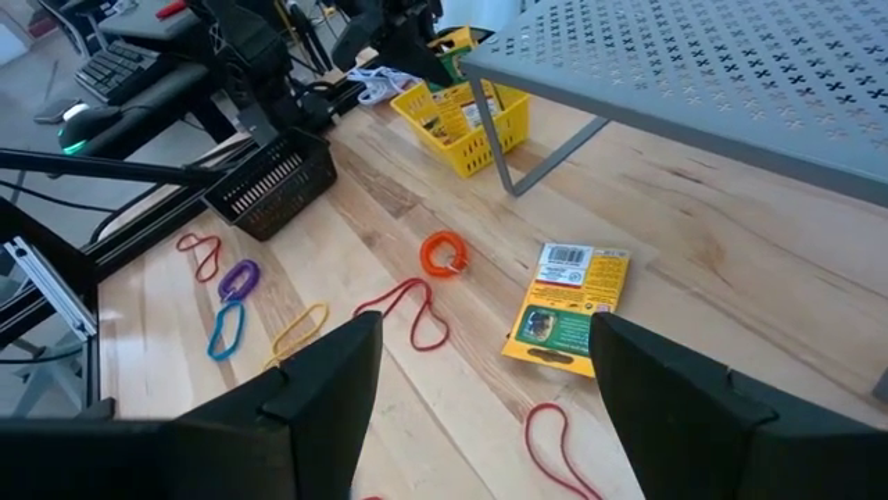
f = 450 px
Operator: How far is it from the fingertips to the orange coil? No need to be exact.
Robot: It measures 34 cm.
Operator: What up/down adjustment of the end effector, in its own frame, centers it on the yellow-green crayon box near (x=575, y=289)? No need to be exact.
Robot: You'd move 10 cm down.
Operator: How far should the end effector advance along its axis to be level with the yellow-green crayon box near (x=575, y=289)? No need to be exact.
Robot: Something like 23 cm.
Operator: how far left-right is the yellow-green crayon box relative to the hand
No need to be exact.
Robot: It's 9 cm to the right.
